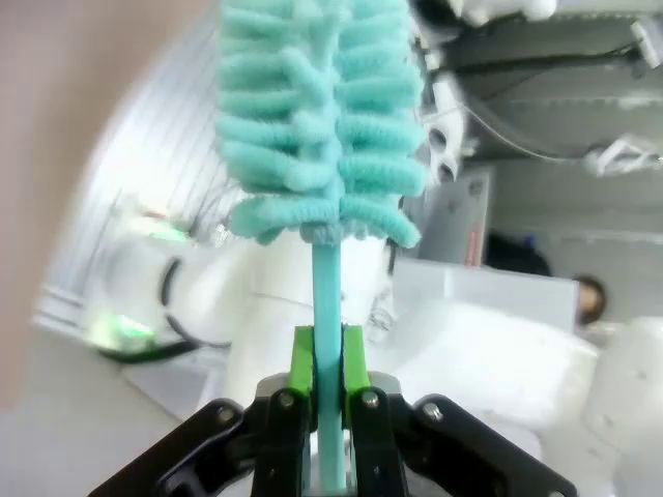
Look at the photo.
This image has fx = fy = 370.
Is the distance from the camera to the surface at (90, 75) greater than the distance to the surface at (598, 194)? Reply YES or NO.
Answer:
NO
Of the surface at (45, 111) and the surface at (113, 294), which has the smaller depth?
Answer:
Checking the surface at (45, 111) against the surface at (113, 294), the one with less depth is the surface at (45, 111).
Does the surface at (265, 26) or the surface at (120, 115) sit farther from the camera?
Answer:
Depth comparison of the surface at (265, 26) and the surface at (120, 115): the farther is the surface at (120, 115).
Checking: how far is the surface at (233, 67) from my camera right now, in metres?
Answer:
The surface at (233, 67) lies at roughly 0.103 m from the camera.
